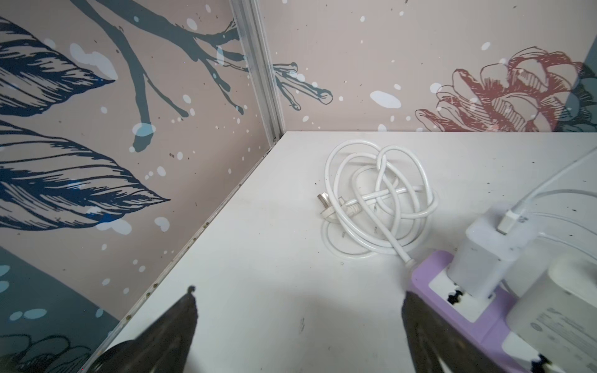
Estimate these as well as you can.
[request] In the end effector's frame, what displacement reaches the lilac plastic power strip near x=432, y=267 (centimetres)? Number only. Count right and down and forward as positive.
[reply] (11.8, 5.6, 6.9)
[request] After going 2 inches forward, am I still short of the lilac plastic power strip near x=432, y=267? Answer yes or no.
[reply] yes
